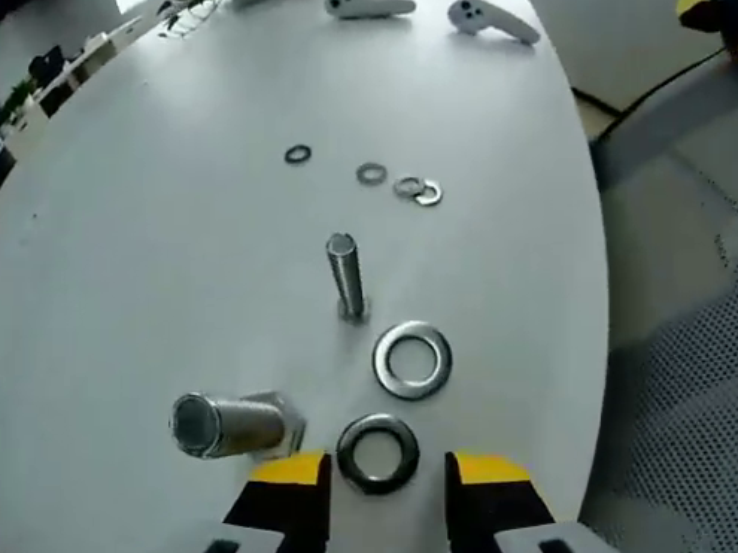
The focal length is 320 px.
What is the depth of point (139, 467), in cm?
12.1
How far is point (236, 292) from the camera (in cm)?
15.7
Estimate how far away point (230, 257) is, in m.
0.17
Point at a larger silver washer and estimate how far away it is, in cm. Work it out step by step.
Pixel: (424, 331)
Edges: (377, 378), (446, 343)
Apparent size = sqrt((446 - 377)**2 + (378 - 343)**2) = 77 px
Real size ~ 3.6 cm
Depth = focal length * real size / apparent size = 320 * 3.6 / 77 = 15.0 cm
